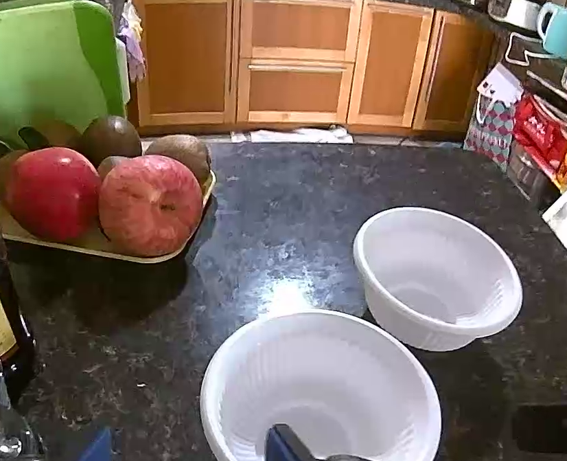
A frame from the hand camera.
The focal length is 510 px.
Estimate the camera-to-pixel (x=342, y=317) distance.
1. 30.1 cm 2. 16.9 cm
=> 1.
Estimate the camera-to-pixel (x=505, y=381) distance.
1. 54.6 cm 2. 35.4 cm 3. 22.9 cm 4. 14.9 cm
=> 2.
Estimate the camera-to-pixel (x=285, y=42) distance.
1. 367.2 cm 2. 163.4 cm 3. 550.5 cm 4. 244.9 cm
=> 4.
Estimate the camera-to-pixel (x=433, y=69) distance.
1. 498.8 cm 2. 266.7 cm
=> 2.
